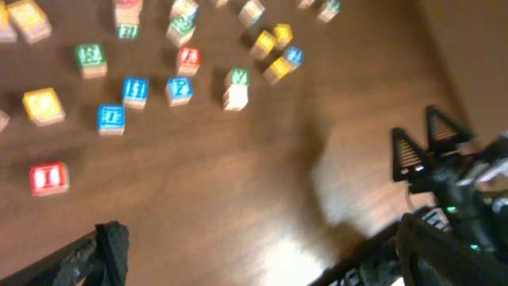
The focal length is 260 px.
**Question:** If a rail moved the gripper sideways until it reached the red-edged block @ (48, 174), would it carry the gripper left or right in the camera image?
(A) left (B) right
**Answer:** A

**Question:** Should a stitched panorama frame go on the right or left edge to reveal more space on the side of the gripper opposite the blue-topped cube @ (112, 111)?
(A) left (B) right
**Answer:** B

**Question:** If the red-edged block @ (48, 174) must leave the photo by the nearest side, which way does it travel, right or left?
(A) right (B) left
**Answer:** B

